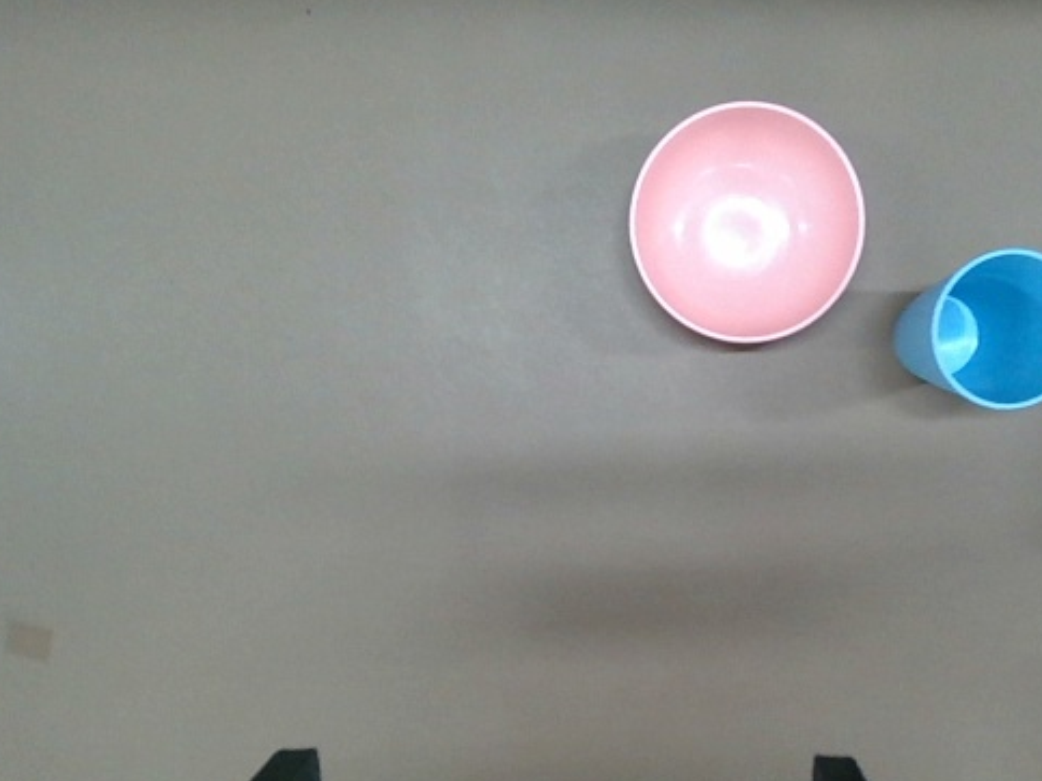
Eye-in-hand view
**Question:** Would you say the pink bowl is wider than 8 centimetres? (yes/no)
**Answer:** Yes

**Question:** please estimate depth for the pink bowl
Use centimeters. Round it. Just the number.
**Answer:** 52

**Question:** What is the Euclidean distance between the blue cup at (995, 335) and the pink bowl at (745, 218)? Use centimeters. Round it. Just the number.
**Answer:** 17

